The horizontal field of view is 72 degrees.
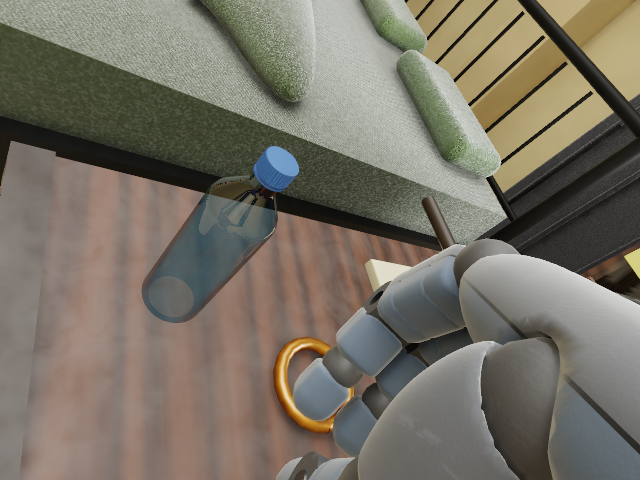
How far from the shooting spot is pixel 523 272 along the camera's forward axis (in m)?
0.088

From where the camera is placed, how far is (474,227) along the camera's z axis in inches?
73.19

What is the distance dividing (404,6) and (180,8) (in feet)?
5.140

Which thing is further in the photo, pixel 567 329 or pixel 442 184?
pixel 442 184

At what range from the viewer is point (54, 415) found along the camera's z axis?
0.344 metres

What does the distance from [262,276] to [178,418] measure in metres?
0.205

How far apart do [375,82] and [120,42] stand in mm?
1096

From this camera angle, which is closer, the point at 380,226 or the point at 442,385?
the point at 442,385

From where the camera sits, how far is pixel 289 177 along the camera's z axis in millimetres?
329

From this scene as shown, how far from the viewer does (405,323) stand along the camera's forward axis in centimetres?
13.4

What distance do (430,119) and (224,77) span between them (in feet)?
3.160

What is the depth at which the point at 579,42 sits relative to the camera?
2722 millimetres

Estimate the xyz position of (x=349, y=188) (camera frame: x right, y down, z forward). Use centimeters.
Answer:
(9.6, -16.8, 143.0)

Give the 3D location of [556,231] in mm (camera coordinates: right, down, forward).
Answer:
(1353, -49, 2514)

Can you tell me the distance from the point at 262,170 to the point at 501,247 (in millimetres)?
241

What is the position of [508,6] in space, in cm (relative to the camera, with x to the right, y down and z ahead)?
(138.4, -171.4, 322.7)

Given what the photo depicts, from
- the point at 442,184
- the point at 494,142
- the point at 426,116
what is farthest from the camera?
the point at 494,142

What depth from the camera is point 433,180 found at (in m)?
1.590

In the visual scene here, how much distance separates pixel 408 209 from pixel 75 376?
1.378 meters

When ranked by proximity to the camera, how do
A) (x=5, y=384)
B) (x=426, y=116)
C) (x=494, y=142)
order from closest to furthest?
(x=5, y=384)
(x=426, y=116)
(x=494, y=142)

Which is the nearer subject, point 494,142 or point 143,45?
point 143,45

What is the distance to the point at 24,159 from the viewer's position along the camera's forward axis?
0.446m

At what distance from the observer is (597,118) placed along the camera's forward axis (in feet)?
8.578
